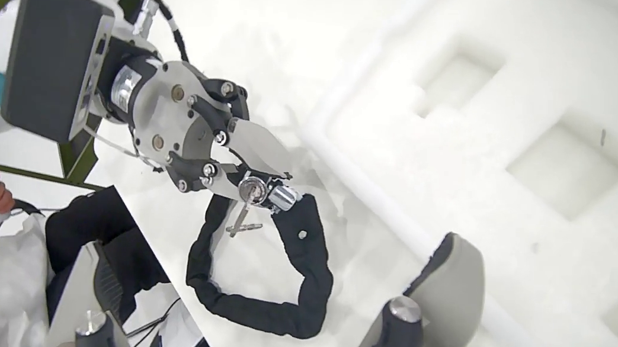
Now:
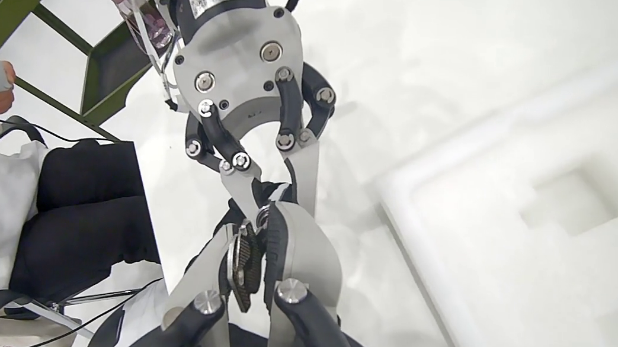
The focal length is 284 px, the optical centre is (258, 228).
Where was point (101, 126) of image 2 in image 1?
[85, 181]
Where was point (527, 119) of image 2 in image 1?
[395, 30]
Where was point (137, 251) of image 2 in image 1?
[150, 276]
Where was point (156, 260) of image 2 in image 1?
[167, 279]
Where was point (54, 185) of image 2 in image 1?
[61, 245]
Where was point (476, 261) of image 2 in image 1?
[392, 162]
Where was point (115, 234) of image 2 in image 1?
[126, 268]
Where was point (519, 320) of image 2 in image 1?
[440, 195]
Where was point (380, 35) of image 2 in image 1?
[273, 10]
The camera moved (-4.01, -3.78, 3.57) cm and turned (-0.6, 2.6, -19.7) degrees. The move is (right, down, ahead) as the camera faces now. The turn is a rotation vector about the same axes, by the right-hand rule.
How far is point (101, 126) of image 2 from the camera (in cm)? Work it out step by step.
Match in image 1: (85, 181)
Lens distortion: small
Without the rotation = (85, 181) rotated by (0.6, -2.6, 19.7) degrees = (94, 117)
Shift in y = 117 - 126 = -9 px, too small to triangulate
Depth ≈ 90.9 cm
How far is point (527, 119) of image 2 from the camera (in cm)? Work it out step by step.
Match in image 1: (395, 30)
Lens distortion: too large to triangulate
Depth ≈ 17.6 cm
